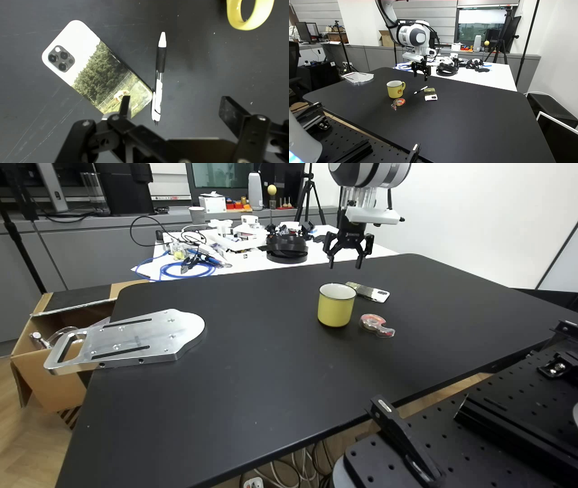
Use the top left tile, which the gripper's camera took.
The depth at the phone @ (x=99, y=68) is 224 mm.
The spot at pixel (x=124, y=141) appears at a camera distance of 97 mm.
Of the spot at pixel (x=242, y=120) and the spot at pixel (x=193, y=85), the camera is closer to the spot at pixel (x=242, y=120).
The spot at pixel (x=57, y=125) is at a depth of 256 mm.
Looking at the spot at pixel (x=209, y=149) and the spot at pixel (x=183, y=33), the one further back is the spot at pixel (x=183, y=33).
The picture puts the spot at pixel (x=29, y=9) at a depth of 207 mm.
